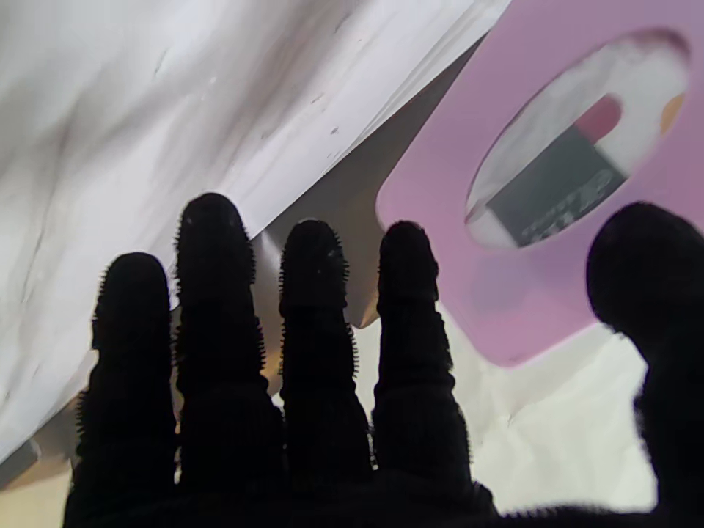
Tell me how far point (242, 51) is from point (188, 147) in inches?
2.47

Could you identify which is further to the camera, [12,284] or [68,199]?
[12,284]

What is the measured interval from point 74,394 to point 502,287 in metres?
0.573

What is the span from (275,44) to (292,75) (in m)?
0.038

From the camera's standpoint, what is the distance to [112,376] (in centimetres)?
8.8

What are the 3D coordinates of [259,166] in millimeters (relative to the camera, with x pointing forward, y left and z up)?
(322, 76, 80)

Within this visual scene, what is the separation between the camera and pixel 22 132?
13.3cm

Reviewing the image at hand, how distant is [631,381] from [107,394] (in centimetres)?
56.0

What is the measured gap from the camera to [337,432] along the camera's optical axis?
0.092m

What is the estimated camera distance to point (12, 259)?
0.185 metres

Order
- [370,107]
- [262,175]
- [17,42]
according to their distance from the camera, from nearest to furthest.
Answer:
[17,42], [262,175], [370,107]

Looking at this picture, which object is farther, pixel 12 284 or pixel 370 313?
pixel 370 313

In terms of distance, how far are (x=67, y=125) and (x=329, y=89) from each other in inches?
7.57

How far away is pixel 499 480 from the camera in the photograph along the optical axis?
0.478 meters

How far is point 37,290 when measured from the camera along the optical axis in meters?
0.225

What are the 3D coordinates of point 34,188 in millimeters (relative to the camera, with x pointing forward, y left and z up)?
(158, 136, 33)

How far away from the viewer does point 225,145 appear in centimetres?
25.2

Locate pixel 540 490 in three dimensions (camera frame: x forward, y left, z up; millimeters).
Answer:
(478, -214, -261)

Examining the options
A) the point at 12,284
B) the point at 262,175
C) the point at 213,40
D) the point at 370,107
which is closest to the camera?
the point at 213,40

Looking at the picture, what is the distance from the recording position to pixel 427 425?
10.0cm

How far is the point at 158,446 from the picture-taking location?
0.268ft

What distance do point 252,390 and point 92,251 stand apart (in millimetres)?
209
